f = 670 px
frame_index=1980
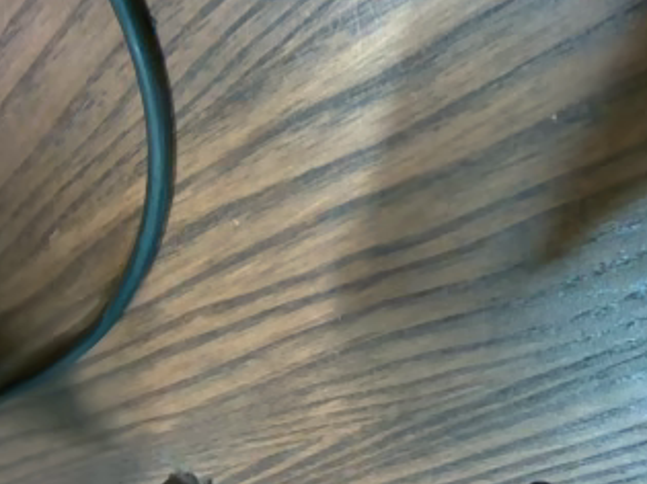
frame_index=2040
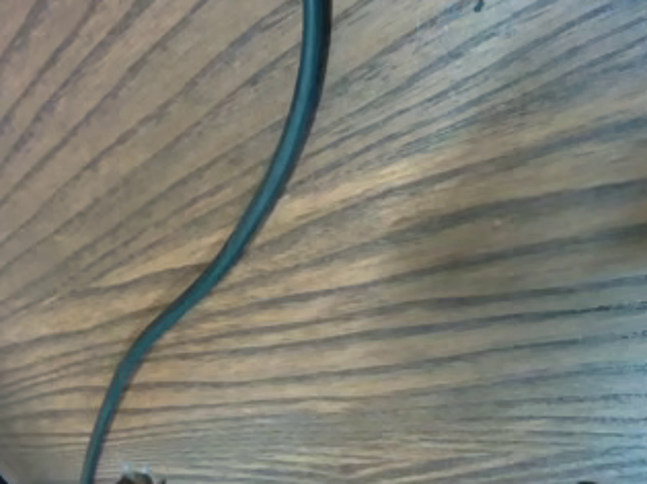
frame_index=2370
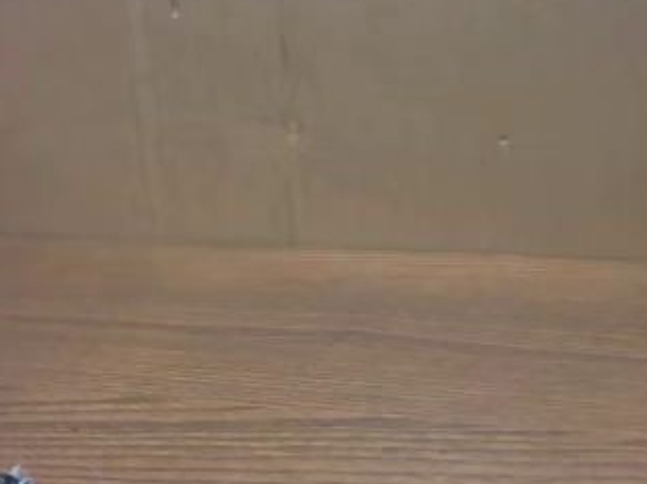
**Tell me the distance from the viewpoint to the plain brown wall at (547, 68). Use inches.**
Approximately 21.7 inches.

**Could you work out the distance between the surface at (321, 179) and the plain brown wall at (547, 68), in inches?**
Approximately 8.8 inches.

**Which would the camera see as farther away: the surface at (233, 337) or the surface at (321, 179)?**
The surface at (321, 179).

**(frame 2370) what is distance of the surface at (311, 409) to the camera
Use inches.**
Approximately 16.5 inches.

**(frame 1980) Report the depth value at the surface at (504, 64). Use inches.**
Approximately 3.8 inches.

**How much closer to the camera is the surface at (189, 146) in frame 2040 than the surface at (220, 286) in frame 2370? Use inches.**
17.2 inches.

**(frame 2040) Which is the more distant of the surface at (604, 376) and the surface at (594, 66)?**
The surface at (604, 376).

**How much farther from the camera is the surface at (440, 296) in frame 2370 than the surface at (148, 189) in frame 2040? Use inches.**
14.9 inches.

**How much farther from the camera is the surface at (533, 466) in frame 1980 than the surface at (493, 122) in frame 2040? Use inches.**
0.8 inches.

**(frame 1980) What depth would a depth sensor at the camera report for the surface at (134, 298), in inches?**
Approximately 6.1 inches.

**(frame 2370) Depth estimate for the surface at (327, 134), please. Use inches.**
Approximately 24.3 inches.

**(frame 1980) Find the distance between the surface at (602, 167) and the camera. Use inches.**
Approximately 3.8 inches.

